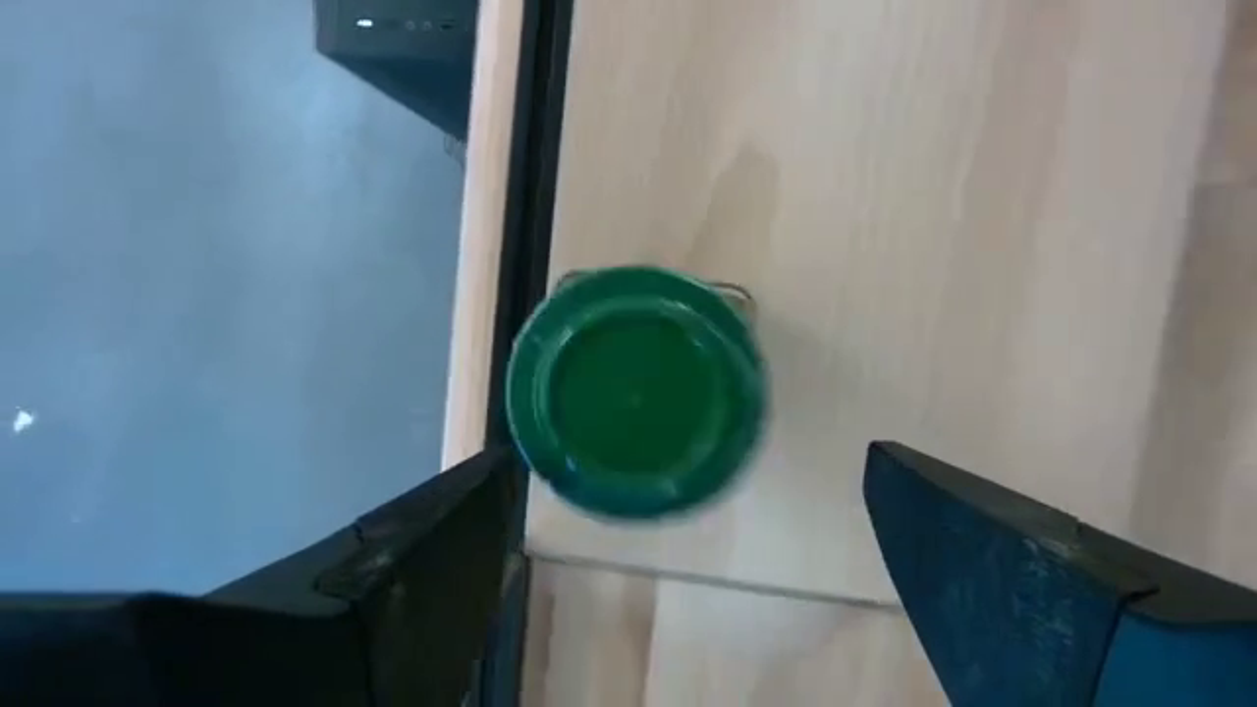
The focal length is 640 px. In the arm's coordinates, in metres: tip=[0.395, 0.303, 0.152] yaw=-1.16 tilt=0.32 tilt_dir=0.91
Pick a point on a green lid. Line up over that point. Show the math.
Green lid: pixel (635, 372)
Spot straight below the gripper: (691, 469)
Offset right in the picture ~ -0.009 m
Offset up in the picture ~ 0.018 m
Picture right, in the arm's axes = (cos(yaw), sin(yaw)) = (cos(-1.16), sin(-1.16)) = (0.399, -0.917)
Picture up, in the arm's axes = (-sin(yaw), cos(yaw)) = (0.917, 0.399)
Move = offset right * picture right + offset up * picture up = -0.009 * (0.399, -0.917) + 0.018 * (0.917, 0.399) = (0.013, 0.015) m
Goal = tip + move = (0.395, 0.303) + (0.013, 0.015) = (0.408, 0.318) m
Length of the move = sqrt(0.013**2 + 0.015**2) = 0.01985 m
Lined up already (within 0.02 m)? 0.01985 < 0.02, so yes
